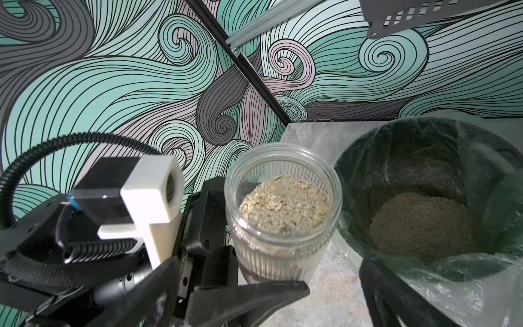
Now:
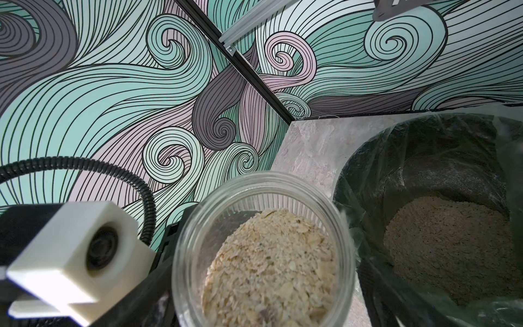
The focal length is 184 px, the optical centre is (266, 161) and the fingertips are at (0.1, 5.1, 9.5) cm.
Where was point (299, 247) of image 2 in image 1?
[303, 195]
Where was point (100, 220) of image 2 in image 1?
[170, 166]
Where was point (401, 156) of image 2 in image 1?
[386, 153]
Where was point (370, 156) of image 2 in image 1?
[360, 151]
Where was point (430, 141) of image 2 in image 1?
[409, 141]
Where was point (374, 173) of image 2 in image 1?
[363, 167]
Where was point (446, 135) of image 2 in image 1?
[421, 135]
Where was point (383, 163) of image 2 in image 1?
[371, 159]
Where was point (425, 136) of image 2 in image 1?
[406, 136]
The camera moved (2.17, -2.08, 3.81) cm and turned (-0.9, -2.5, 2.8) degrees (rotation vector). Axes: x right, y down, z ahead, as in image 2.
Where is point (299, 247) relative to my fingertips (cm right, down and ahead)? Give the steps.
Match in image 1: (303, 195)
Lens distortion: small
With the camera's turn undone = (303, 195) rotated by (0.9, 2.5, -2.8) degrees = (313, 190)
Disparity in y = 190 - 247 = -57 px
Pixels from centre = 190 - 161 = 29 px
Depth = (focal length * move down - pixels from centre * move ahead) / disparity = (184 * (-2.08) - 29 * 3.81) / (-57) = (-382.72 - 110.49) / (-57) = -493.21 / (-57) = 8.7 cm
Right of the camera ≈ 1.6 cm
Down from the camera ≈ 3.8 cm
From the fingertips = (right, down, depth) - fingertips = (1.6, 3.8, 8.7) - (0.1, 5.1, 9.5) = (1.5, -1.3, -0.8) cm
Is that point where the fingertips would close? maybe
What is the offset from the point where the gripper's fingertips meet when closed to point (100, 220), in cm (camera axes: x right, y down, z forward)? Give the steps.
Match in image 1: (170, 166)
Lens distortion: small
With the camera's turn undone = (170, 166) rotated by (0.9, 2.5, -2.8) degrees = (180, 167)
Disparity in x = 180 - 100 = 80 px
Pixels from centre = 180 - 266 = -86 px
Depth = (focal length * move right - pixels from centre * move ahead) / disparity = (184 * 2.17 - (-86) * 3.81) / 80 = (399.28 - (-327.66)) / 80 = 726.94 / 80 = 9.1 cm
Right of the camera ≈ -8.3 cm
Down from the camera ≈ 2.7 cm
From the fingertips = (right, down, depth) - fingertips = (-8.3, 2.7, 9.1) - (0.1, 5.1, 9.5) = (-8.4, -2.4, -0.4) cm
Is that point where the fingertips would close? no
